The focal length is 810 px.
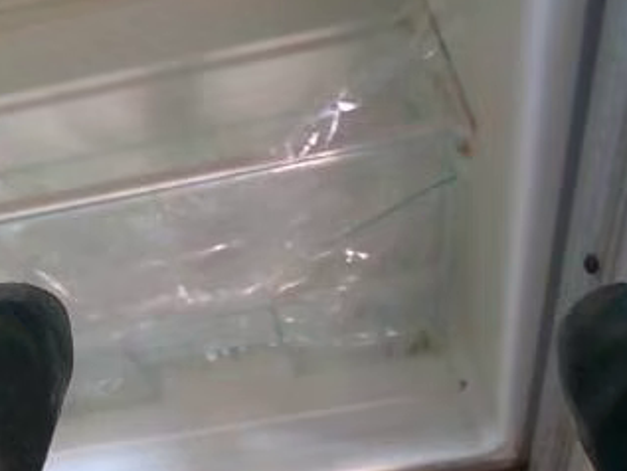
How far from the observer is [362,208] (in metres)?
0.462

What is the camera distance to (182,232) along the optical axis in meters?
0.466

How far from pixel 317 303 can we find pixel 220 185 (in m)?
0.130

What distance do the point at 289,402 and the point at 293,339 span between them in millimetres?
54

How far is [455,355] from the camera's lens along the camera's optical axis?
574mm

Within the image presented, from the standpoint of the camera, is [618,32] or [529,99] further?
[529,99]

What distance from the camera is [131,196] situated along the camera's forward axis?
0.434 m

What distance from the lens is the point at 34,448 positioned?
0.085 metres

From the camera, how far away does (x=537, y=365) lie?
0.436 meters

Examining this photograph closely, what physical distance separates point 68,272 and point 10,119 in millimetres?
124

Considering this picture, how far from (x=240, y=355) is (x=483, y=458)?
0.183m

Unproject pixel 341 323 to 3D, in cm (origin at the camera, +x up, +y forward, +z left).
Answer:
(-6.1, 55.0, -1.8)

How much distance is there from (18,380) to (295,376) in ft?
1.706

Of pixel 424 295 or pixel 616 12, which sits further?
pixel 424 295

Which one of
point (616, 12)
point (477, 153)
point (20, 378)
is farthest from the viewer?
point (477, 153)

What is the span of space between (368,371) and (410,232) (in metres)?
0.145

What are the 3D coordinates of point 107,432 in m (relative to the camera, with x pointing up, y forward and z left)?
(-0.149, 0.591, 0.156)

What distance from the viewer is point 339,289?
0.521 metres

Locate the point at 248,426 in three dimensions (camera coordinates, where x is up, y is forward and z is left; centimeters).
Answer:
(-14.0, 57.7, 4.8)

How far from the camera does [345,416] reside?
1.864 feet

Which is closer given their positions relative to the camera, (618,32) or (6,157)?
(618,32)

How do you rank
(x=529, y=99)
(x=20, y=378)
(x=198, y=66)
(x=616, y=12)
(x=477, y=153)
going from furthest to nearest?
(x=198, y=66) → (x=477, y=153) → (x=529, y=99) → (x=616, y=12) → (x=20, y=378)

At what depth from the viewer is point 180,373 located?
0.587m
